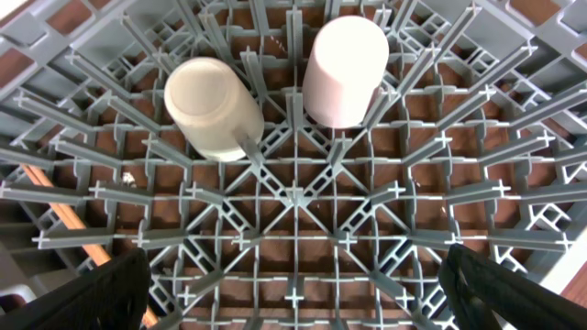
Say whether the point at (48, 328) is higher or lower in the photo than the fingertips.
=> The point at (48, 328) is lower in the photo.
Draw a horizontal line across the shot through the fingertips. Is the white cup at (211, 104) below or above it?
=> In the shot, the white cup at (211, 104) is above the fingertips.
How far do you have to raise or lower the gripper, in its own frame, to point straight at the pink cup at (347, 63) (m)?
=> Move 0.047 m up.
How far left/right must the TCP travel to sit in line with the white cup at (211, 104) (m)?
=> Should be 0.059 m left.
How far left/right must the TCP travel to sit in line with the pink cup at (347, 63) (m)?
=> Should be 0.041 m right.
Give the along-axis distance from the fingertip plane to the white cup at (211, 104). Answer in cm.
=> That'd be 14.4 cm.
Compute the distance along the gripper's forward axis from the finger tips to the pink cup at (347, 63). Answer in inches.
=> Around 6.3 in forward.
